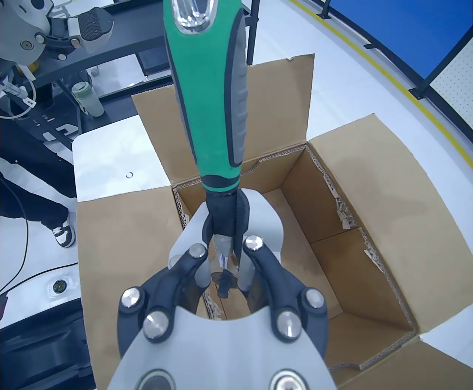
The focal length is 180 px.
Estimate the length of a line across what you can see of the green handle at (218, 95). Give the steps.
Real size ~ 2.7 cm
Edges: (177, 98), (247, 94)
Apparent size = sqrt((247 - 177)**2 + (98 - 94)**2) = 70 px
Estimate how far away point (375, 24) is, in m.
1.488
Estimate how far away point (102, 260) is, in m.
0.206
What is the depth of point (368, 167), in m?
0.255
